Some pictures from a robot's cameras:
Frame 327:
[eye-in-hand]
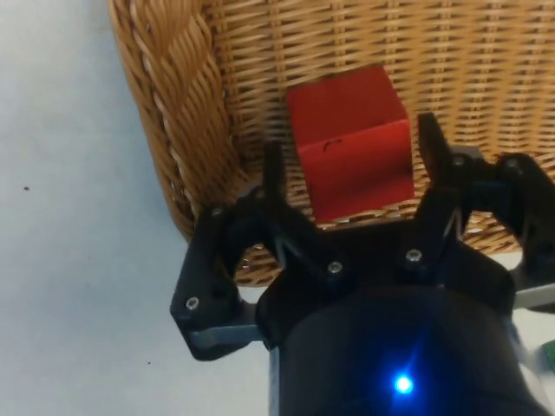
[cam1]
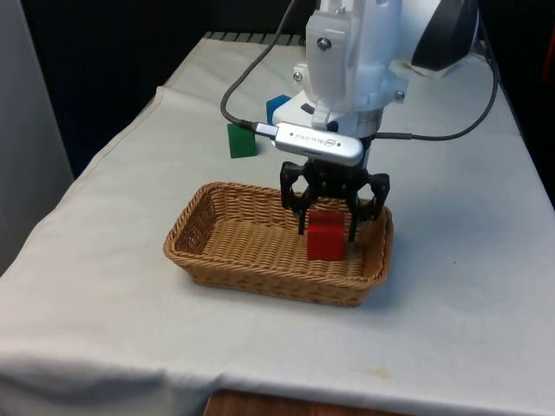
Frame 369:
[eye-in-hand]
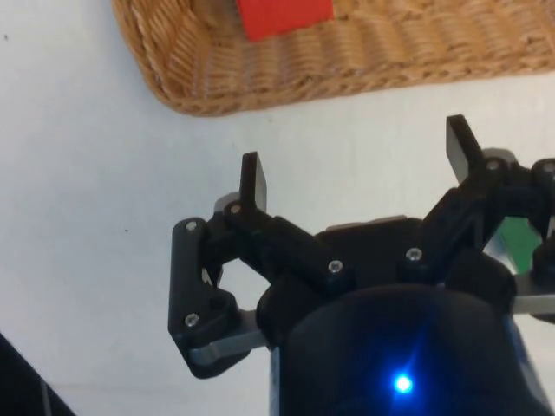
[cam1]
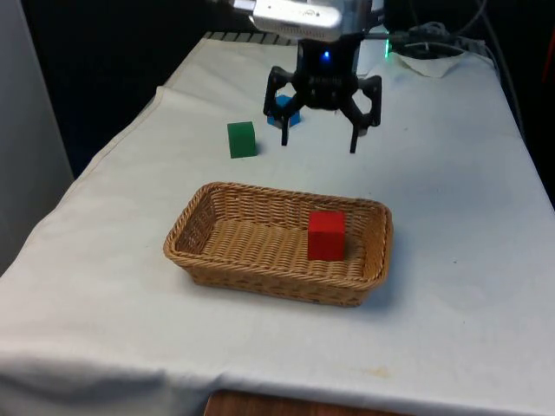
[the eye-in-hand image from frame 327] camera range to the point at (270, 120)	27.7 centimeters.
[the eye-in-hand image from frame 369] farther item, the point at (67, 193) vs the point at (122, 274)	The point at (122, 274).
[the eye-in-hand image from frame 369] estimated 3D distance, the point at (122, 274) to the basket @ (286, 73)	27.5 centimeters.
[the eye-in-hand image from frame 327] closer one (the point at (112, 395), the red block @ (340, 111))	The red block @ (340, 111).
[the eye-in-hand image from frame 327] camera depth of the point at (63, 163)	30.1 centimeters.
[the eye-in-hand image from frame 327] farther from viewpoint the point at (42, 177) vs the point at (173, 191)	The point at (42, 177).
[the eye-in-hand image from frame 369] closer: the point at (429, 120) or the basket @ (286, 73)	The basket @ (286, 73).
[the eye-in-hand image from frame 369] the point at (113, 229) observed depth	47.1 centimeters.
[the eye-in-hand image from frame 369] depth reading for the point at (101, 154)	41.8 centimeters.
